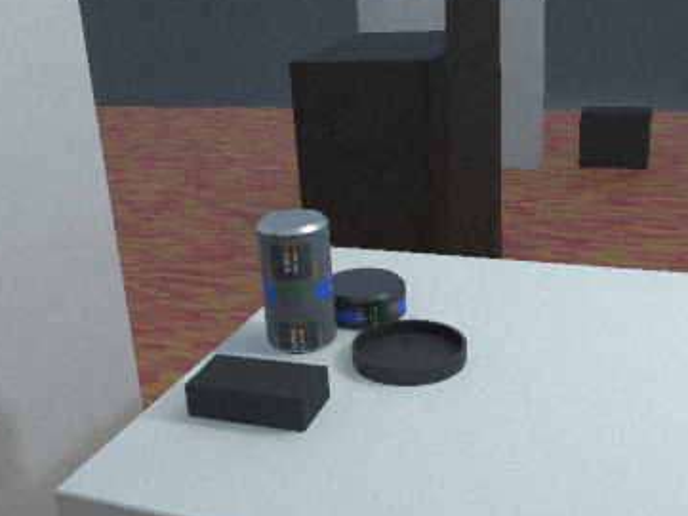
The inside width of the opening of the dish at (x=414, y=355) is 9 cm.
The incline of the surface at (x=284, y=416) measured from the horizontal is 90 deg.
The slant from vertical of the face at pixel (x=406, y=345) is 90 deg.
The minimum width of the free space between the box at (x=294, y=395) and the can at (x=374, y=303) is 13 cm.
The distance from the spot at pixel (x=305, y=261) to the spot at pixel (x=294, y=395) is 15 cm.
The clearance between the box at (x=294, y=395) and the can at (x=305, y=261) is 7 cm.
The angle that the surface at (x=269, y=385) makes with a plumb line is 88 deg.
